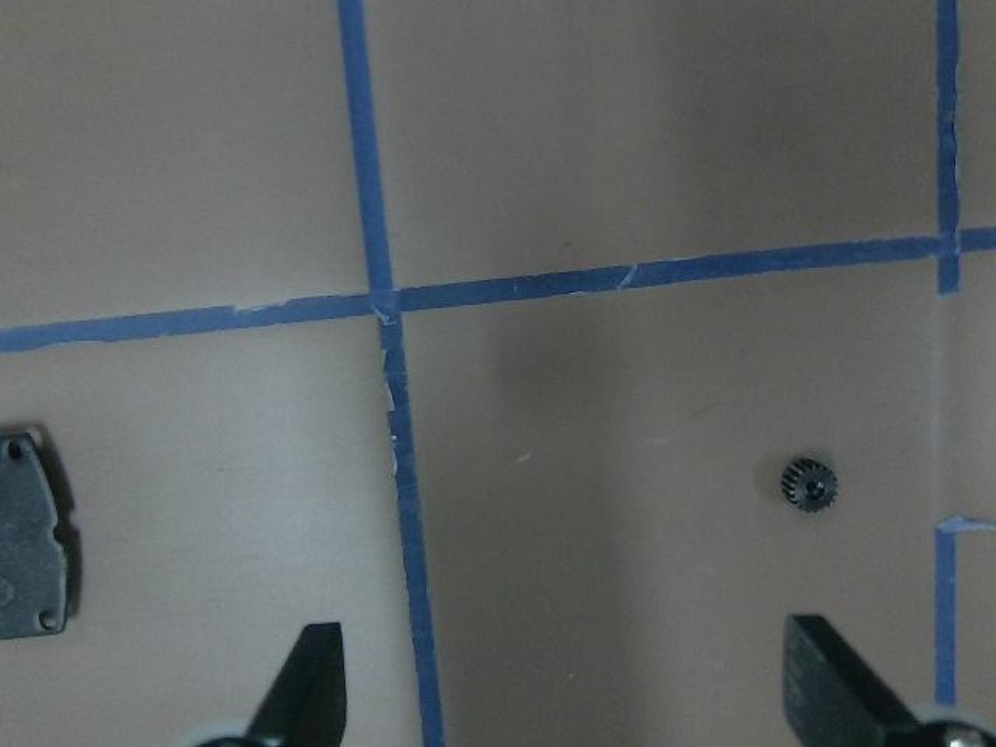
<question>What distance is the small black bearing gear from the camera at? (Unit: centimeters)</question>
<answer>31.6 cm</answer>
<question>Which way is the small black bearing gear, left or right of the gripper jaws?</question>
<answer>right</answer>
